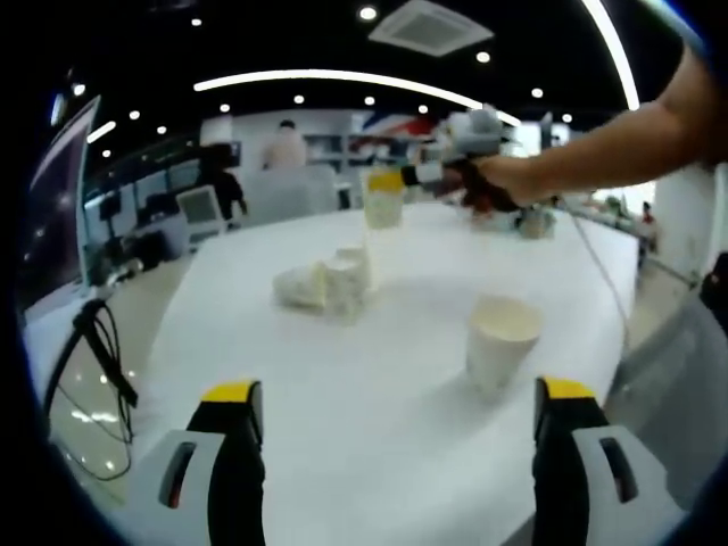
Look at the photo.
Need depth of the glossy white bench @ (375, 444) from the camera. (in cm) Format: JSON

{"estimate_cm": 18.1}

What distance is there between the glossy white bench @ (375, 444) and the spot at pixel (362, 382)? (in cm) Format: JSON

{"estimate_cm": 7.8}

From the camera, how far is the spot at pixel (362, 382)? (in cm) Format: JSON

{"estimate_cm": 24.9}

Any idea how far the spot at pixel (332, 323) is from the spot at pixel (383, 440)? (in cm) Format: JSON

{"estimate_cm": 20.0}

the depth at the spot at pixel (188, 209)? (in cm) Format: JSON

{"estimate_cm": 145.7}

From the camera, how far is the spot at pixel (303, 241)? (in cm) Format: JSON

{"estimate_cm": 72.7}

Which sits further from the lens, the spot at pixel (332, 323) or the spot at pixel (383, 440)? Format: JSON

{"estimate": "spot at pixel (332, 323)"}

